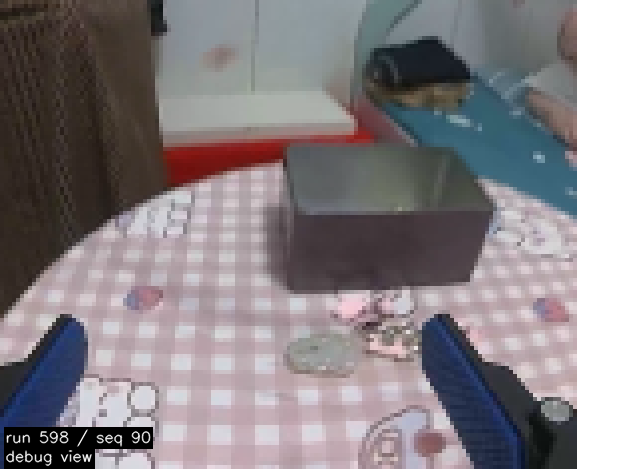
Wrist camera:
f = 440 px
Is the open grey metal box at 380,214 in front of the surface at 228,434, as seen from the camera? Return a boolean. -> false
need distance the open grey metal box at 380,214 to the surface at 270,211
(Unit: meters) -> 0.135 m
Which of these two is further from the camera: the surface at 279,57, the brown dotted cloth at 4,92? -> the surface at 279,57
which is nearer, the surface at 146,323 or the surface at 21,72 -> the surface at 146,323
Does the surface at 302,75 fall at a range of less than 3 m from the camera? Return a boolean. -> true
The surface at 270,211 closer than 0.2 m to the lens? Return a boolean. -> false
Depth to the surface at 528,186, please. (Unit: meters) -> 1.028 m
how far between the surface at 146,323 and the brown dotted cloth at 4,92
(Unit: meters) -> 0.587 m
